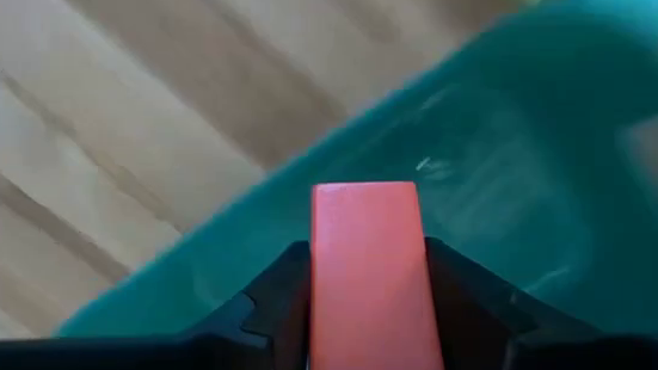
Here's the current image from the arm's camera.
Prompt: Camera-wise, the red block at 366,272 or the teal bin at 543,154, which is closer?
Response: red block

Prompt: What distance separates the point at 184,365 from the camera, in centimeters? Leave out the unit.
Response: 3.6

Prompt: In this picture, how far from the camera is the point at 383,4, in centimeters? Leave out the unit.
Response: 15.9

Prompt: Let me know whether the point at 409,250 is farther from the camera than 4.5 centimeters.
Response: yes

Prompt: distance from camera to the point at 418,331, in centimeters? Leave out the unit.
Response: 8.7

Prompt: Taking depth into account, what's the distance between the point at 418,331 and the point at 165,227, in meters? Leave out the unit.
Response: 0.148

